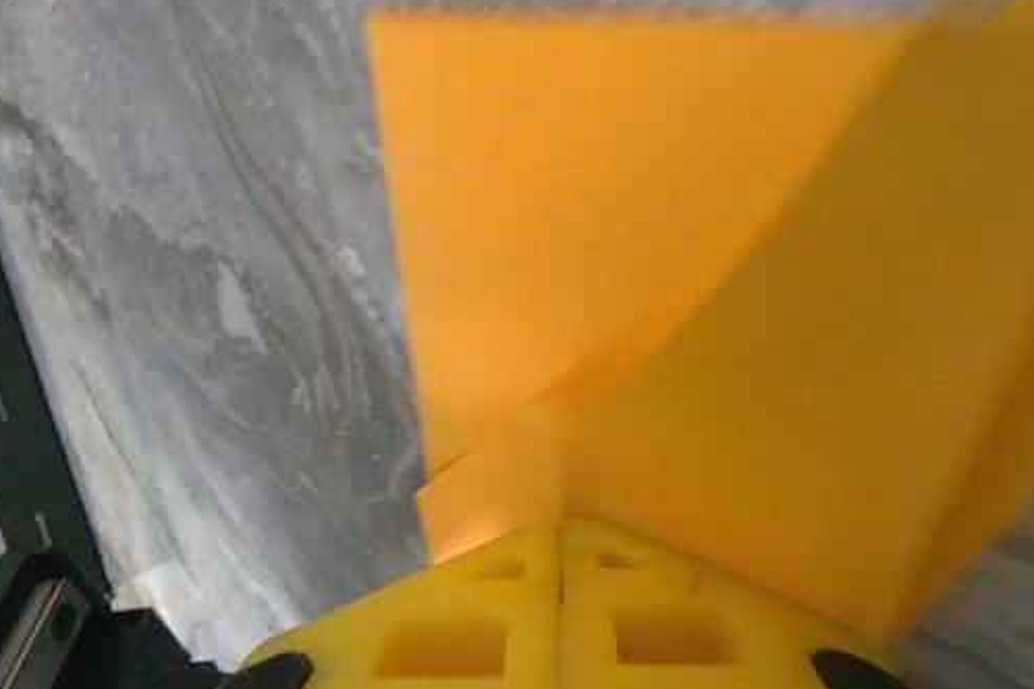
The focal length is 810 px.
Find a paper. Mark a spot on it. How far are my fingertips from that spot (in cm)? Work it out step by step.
Where the fingertips would meet: at (562, 563), depth: about 9.3 cm
Paper: at (613, 237), depth: about 7.5 cm
Ahead = object depth - fingertip depth = 7.5 - 9.3 = -1.8 cm
Right of the fingertips: about 0.5 cm
Down from the fingertips: about -3.7 cm
Distance = sqrt(ahead^2 + right^2 + down^2) = sqrt((-1.8)^2 + 0.5^2 + (-3.7)^2) = 4.1 cm
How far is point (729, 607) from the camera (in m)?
0.071
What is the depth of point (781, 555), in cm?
7.0
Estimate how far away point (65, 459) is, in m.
0.450
